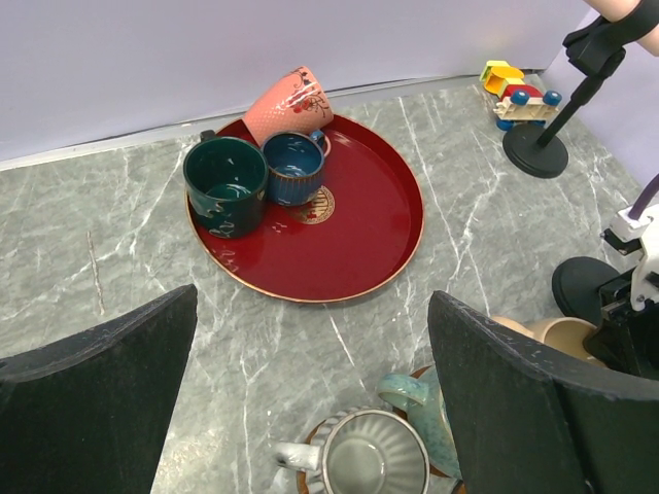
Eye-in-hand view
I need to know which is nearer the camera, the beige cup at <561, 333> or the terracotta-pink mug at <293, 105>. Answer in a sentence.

Of the two, the beige cup at <561, 333> and the terracotta-pink mug at <293, 105>, the one nearest the camera is the beige cup.

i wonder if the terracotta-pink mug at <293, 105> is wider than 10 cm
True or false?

false

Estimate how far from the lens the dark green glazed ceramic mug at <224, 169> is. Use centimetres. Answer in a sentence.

Along the camera's viewing axis, the dark green glazed ceramic mug at <224, 169> is 47.7 cm out.

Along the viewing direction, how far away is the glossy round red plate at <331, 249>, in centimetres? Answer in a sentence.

The camera is separated from the glossy round red plate at <331, 249> by 50.0 cm.

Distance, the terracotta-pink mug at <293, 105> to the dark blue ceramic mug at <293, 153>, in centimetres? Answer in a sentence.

The Euclidean distance from the terracotta-pink mug at <293, 105> to the dark blue ceramic mug at <293, 153> measures 5.9 cm.

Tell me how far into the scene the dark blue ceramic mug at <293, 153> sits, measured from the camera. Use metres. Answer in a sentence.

In this image, the depth of the dark blue ceramic mug at <293, 153> is roughly 0.511 m.

